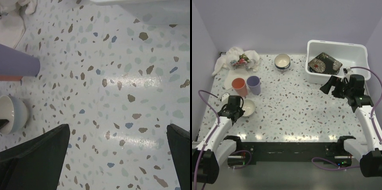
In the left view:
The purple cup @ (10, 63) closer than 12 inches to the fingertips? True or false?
False
